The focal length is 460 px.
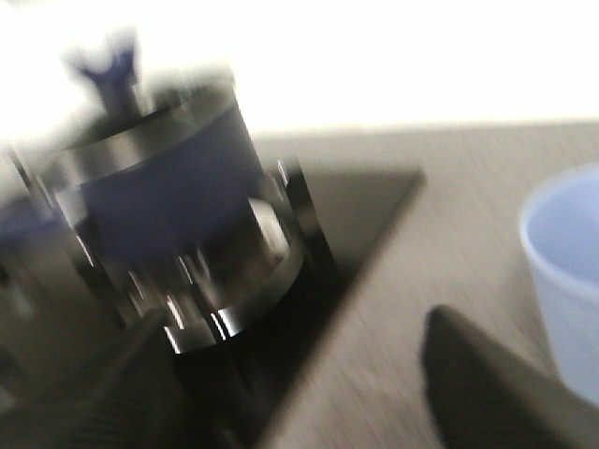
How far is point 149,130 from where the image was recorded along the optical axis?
11.68 inches

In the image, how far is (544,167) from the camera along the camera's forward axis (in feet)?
1.325

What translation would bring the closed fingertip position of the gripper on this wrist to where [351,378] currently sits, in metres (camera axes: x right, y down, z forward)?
(0.030, 0.071, 0.172)

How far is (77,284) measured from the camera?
497 mm

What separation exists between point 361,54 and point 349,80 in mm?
37

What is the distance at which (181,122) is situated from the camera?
0.311 meters

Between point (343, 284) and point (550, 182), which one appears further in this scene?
point (550, 182)

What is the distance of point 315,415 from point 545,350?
138 millimetres

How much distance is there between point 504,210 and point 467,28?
193 mm

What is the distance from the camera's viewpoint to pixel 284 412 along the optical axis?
0.927 feet

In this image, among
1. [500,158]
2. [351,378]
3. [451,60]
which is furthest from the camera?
[451,60]

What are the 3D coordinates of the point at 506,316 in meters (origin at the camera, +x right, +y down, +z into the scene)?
(0.128, 0.064, 0.291)

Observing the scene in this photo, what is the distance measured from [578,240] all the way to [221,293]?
239mm

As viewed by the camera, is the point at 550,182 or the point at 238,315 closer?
the point at 238,315

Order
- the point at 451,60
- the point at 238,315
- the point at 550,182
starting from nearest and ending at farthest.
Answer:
the point at 238,315, the point at 550,182, the point at 451,60

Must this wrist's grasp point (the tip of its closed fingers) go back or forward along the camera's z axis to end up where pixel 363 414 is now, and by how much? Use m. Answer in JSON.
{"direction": "forward", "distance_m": 0.149}

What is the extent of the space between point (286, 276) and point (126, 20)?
20.81 inches

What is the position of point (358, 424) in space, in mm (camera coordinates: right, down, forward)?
(32, 119, 262)

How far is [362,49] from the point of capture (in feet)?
1.708

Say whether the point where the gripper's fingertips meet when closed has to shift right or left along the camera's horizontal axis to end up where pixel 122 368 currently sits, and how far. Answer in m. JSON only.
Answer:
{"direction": "left", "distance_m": 0.034}

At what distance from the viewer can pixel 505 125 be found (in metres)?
0.482

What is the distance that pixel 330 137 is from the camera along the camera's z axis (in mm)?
603

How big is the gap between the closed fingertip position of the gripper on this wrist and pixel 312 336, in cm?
21.1

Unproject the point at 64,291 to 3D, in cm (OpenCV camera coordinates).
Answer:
(-25.6, 8.2, 49.5)

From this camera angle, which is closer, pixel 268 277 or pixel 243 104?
pixel 268 277

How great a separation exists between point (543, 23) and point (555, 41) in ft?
0.065

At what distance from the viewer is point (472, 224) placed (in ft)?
1.236
